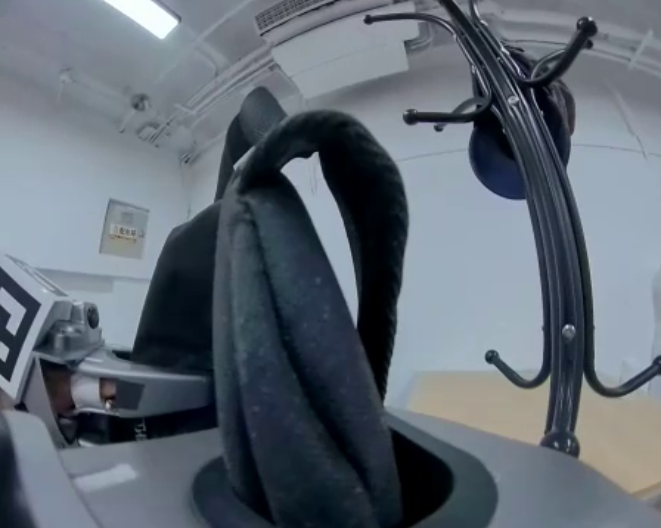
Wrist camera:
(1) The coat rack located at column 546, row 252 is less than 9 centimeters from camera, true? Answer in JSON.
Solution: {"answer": false}
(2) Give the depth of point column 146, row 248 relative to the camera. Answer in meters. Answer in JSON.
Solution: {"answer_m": 1.987}
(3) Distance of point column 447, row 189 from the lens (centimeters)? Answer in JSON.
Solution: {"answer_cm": 127.8}
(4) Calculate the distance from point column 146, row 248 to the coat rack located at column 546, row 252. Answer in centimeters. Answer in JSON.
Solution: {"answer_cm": 279.1}
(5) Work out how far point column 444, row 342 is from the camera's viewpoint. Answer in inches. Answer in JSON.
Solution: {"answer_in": 43.9}
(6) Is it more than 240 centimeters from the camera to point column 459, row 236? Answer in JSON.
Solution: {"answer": false}
